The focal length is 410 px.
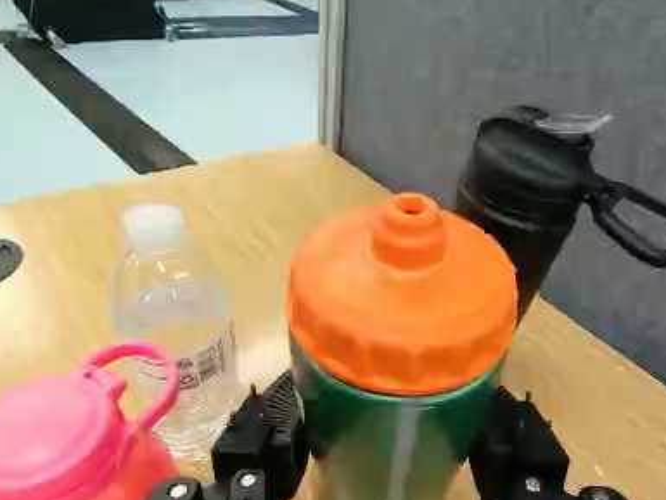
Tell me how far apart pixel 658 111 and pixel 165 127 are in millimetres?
2618

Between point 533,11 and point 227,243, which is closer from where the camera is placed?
point 533,11

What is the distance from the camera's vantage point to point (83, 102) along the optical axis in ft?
9.210

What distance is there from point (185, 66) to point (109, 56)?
583 mm

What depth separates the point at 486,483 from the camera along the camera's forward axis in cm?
12.4

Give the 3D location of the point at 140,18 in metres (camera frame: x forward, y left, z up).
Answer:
(3.994, 1.589, 1.927)

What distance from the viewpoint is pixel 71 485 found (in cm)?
14.8

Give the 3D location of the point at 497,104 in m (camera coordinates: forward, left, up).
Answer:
(0.482, -0.191, 0.167)

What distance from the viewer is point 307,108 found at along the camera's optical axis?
9.800 ft

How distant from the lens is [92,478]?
15.3 cm

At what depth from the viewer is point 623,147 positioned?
37.7 cm

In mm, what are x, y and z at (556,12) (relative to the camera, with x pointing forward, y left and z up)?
(401, -215, 227)

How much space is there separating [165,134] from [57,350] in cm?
234.0

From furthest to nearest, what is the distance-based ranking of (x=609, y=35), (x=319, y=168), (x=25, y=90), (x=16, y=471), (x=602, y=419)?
1. (x=25, y=90)
2. (x=319, y=168)
3. (x=609, y=35)
4. (x=602, y=419)
5. (x=16, y=471)

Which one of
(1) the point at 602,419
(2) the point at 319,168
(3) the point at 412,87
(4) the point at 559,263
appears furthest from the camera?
(2) the point at 319,168

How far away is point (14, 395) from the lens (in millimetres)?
164

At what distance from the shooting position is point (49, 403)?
0.162m

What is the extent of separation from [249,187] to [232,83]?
2.912 m

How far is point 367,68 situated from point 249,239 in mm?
317

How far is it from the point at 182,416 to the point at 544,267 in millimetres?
244

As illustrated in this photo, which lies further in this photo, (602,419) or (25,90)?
(25,90)

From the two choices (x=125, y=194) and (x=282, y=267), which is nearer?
(x=282, y=267)

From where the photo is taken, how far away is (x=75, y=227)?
1.777 feet
